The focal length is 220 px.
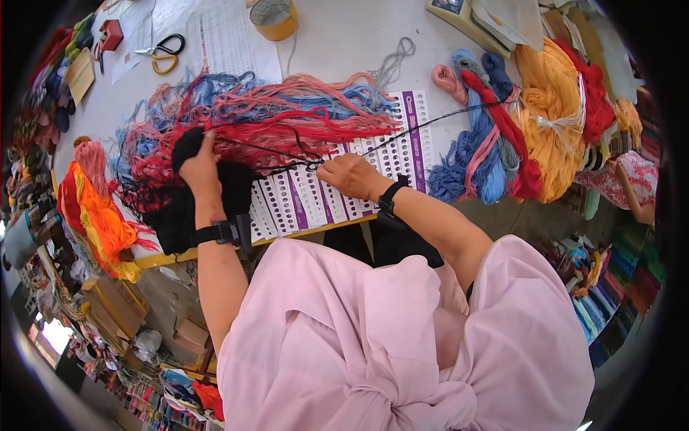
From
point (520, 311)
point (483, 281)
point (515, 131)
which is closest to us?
point (520, 311)

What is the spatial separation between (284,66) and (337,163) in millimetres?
240

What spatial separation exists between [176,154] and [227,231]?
0.522 feet

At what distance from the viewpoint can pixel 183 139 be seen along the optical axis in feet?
0.93

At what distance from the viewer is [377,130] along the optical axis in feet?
1.41

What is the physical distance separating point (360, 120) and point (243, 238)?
31.3 centimetres

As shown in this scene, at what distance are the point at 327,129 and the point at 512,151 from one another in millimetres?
454

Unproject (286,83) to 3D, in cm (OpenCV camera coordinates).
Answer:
(-10.2, -27.2, 38.0)

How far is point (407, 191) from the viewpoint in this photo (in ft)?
1.23

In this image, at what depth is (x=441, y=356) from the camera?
0.524 ft

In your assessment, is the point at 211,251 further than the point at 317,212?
No

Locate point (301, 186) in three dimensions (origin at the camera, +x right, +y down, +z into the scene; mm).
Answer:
(-78, -69, 476)

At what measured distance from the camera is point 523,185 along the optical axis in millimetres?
472

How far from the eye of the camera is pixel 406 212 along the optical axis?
1.206ft

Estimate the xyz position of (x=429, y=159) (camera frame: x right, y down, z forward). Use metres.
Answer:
(0.211, -0.133, 0.464)

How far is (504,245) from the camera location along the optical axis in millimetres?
182

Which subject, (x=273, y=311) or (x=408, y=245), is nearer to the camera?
(x=273, y=311)

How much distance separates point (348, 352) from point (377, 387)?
0.07 metres

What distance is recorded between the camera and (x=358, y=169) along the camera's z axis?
41.8cm

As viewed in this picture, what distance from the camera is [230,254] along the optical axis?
1.013ft

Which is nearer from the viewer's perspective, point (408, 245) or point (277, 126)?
point (277, 126)

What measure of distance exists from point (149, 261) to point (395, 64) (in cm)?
94.8

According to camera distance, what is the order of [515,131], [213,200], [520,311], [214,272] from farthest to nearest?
1. [515,131]
2. [213,200]
3. [214,272]
4. [520,311]
